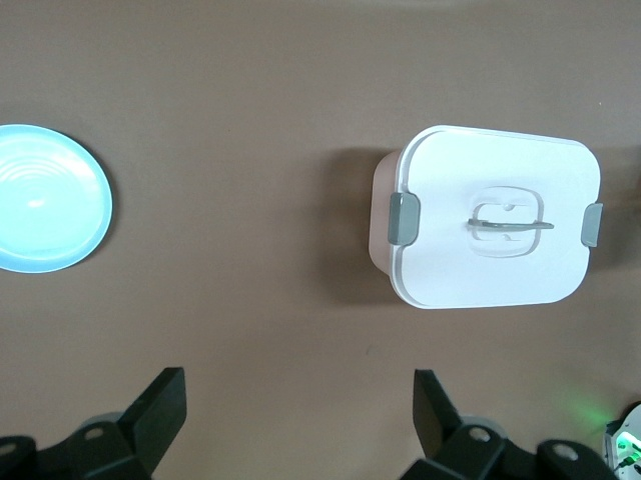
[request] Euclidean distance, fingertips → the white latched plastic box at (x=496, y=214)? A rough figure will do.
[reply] 44 centimeters
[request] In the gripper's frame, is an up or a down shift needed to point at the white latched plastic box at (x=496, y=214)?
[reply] up
